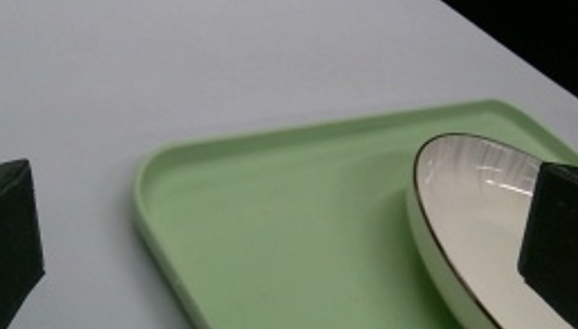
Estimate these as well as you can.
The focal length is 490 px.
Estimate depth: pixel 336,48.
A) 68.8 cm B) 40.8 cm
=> B) 40.8 cm
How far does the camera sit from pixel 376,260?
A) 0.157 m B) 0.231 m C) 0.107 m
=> B) 0.231 m
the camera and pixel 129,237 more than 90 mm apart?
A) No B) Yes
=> B) Yes
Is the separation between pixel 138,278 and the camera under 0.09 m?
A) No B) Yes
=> A) No
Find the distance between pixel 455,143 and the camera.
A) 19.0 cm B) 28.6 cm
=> B) 28.6 cm
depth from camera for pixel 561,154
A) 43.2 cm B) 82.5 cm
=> A) 43.2 cm
